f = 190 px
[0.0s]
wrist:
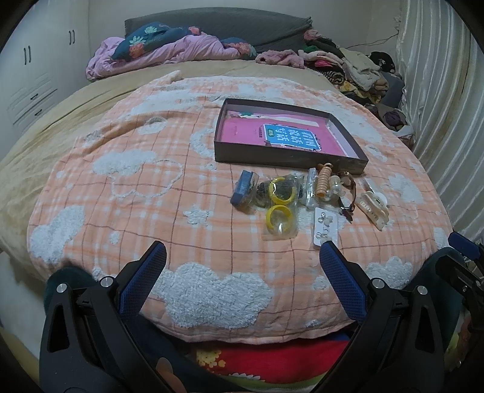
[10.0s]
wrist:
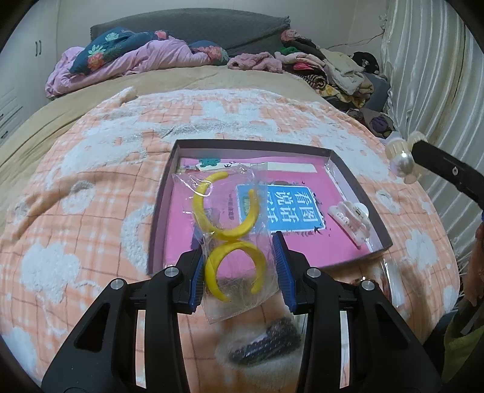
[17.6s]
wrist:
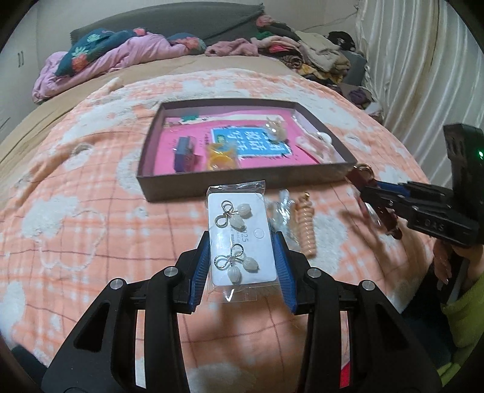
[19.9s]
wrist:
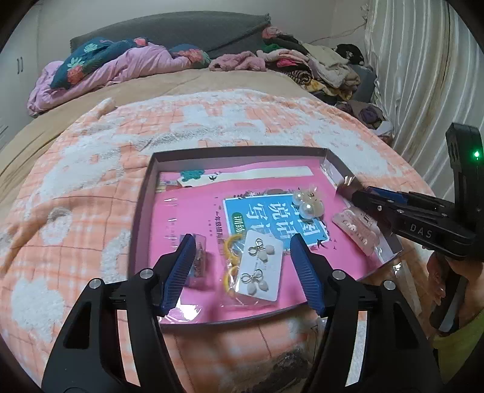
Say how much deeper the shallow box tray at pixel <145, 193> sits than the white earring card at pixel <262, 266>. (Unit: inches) 1.9 inches
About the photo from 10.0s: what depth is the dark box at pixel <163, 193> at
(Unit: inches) 8.6 inches
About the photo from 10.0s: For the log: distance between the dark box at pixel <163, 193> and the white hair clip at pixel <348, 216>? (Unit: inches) 10.0 inches
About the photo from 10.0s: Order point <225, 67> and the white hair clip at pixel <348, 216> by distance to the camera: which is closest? the white hair clip at pixel <348, 216>
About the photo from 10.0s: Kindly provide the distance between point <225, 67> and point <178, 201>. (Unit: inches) 49.6 inches
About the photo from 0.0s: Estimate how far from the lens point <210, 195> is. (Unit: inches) 10.4 inches
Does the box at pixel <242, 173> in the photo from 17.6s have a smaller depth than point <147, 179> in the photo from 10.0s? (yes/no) yes
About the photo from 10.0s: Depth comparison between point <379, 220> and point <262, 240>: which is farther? point <379, 220>
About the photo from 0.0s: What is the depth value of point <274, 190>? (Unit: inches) 9.5 inches
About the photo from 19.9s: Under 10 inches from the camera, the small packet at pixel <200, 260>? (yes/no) yes
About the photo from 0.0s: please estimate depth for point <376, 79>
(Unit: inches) 47.4 inches
